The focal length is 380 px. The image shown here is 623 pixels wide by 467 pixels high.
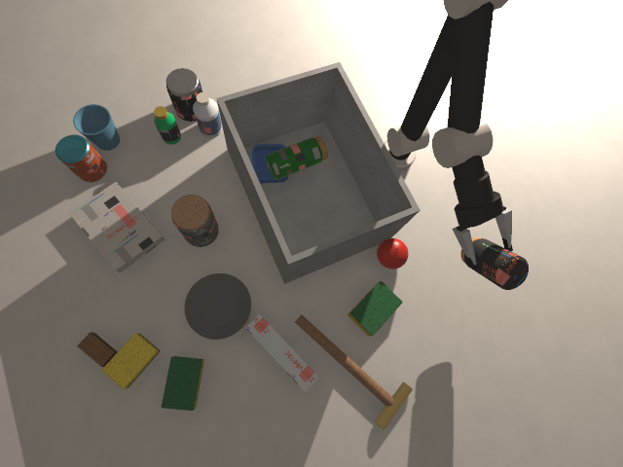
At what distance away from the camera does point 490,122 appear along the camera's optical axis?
1.153 meters

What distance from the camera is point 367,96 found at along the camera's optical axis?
1.135 meters

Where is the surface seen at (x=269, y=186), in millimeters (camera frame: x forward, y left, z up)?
(1013, 113, 126)

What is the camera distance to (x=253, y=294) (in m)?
0.926

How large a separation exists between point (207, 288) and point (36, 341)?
15.16 inches

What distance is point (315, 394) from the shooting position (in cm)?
87.3

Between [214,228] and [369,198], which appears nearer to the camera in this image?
[214,228]

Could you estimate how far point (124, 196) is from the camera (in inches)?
36.95

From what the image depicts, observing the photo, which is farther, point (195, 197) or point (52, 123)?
point (52, 123)

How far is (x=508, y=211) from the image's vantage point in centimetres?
77.3

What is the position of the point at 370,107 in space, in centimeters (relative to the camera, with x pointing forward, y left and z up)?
(112.5, -17.4, 37.3)

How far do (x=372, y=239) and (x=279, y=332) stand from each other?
1.017 ft

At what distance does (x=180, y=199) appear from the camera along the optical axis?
0.832m

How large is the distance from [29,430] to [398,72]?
4.286 ft

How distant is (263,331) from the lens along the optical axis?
866 mm

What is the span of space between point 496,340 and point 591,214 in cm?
48.7

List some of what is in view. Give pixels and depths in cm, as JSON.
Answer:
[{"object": "jar", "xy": [183, 91], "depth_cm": 93.9}, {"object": "plate", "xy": [217, 305], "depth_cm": 90.6}, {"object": "hammer", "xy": [359, 375], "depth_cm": 87.1}, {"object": "sponge", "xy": [183, 383], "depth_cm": 82.3}]
